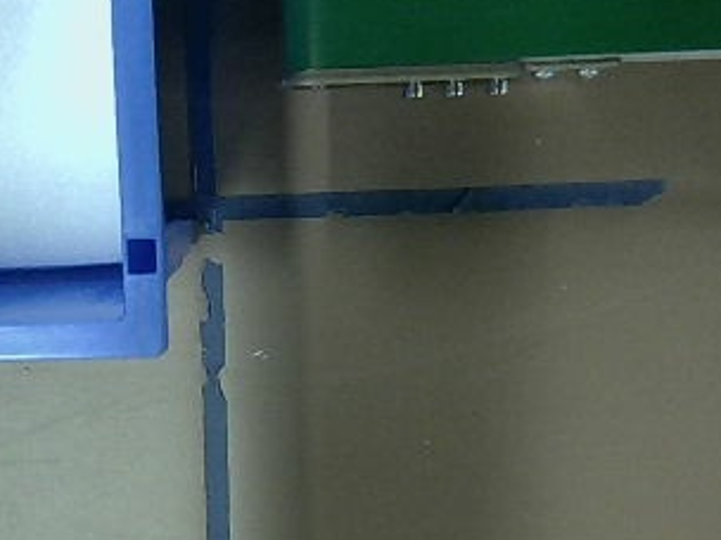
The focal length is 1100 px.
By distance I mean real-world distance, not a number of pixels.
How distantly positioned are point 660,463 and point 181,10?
248 millimetres

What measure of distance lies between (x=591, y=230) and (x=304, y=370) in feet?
0.388

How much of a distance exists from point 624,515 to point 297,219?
6.66 inches

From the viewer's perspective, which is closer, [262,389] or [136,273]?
[136,273]

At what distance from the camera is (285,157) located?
41.2cm

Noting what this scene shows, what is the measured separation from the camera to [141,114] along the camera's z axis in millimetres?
299

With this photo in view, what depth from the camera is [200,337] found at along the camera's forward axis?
0.415 metres

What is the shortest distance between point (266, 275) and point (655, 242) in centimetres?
14.4

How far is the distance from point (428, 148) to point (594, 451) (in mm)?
132

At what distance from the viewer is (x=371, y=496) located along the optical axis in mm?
425

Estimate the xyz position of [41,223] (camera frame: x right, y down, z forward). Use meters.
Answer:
(-0.117, -0.017, 0.396)

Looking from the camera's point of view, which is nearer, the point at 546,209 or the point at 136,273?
the point at 136,273

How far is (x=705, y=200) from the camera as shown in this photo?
42.5cm

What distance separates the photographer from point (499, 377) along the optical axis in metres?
0.425

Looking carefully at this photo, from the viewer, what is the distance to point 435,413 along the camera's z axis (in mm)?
424

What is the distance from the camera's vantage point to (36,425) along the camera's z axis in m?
0.413

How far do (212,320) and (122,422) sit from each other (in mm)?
53

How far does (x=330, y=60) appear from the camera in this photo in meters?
0.350

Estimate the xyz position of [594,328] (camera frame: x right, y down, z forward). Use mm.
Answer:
(87, 22, 426)

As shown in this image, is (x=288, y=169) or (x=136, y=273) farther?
(x=288, y=169)

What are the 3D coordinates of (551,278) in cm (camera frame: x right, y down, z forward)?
(7.0, 0.3, 42.3)
